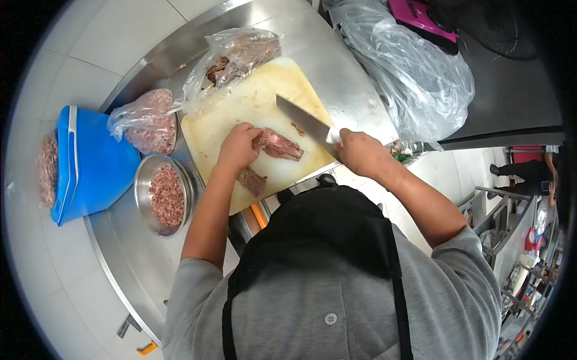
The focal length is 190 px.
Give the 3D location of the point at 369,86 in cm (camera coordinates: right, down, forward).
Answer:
(23.7, -29.6, 44.5)

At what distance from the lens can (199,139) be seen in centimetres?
47.5

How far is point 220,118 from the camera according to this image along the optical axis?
1.529 feet

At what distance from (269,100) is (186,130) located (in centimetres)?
26.7

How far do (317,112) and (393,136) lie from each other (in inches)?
9.34

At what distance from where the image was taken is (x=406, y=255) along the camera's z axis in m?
0.182

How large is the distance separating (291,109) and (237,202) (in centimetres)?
27.8

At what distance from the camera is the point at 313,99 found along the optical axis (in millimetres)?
440

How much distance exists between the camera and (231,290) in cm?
20.6

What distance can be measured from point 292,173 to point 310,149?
0.075 meters

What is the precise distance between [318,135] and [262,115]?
15.7cm

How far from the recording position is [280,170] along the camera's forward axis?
46.8 centimetres

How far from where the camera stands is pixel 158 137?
46.9cm

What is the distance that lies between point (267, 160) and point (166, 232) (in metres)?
0.384

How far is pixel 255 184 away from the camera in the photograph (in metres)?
0.467

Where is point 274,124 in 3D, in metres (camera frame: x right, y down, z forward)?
(-0.037, -0.163, 0.459)

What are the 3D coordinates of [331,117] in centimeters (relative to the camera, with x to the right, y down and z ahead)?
(11.7, -18.9, 47.0)

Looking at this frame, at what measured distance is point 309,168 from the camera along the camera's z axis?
0.468 meters
